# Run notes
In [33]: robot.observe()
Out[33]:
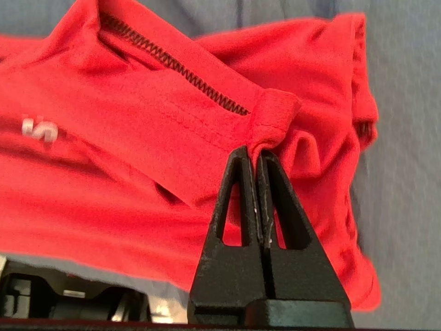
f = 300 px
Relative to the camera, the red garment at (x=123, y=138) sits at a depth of 17 centimetres.
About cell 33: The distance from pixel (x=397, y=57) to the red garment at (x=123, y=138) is 18 centimetres.
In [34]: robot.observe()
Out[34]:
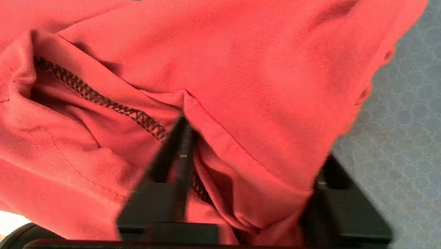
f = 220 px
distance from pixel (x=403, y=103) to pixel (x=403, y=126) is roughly 1 centimetre
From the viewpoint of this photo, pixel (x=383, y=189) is 12 centimetres away.
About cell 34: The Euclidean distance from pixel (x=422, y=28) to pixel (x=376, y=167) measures 7 centimetres.
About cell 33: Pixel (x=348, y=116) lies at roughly 16 centimetres from the camera.
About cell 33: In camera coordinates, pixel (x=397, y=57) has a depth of 19 centimetres.
